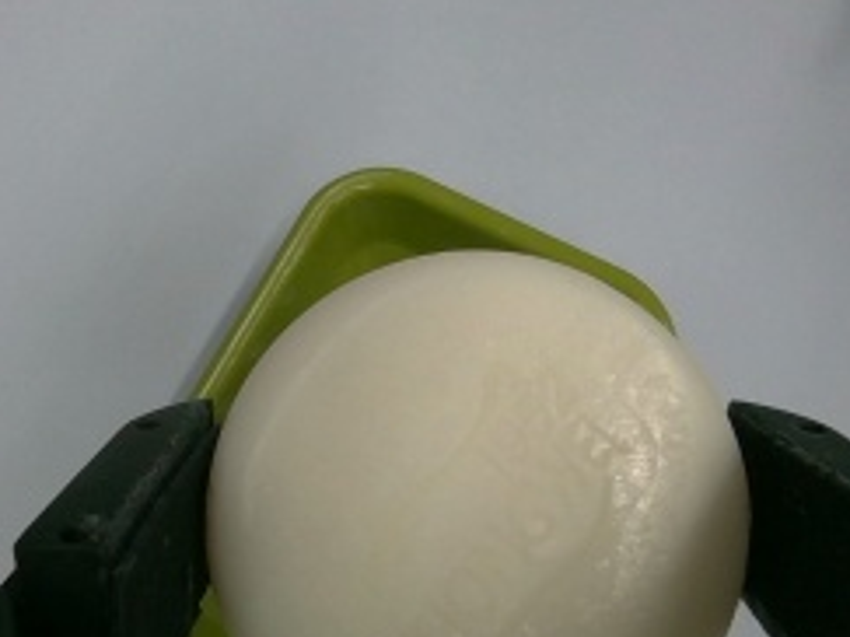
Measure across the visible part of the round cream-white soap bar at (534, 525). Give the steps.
Physical size ~ 6.0 cm
Edges: (211, 525), (746, 525)
Size in the image = 746 - 211 = 535 px
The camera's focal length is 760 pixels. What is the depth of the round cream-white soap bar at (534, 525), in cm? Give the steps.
Distance = focal length * physical size / size in the image = 760 * 6.0 / 535 = 8.5 cm
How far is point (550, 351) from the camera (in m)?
0.08
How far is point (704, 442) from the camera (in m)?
0.08
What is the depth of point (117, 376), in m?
0.20
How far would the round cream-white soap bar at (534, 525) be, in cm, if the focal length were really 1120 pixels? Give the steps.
Distance = focal length * physical size / size in the image = 1120 * 6.0 / 535 = 12.6 cm
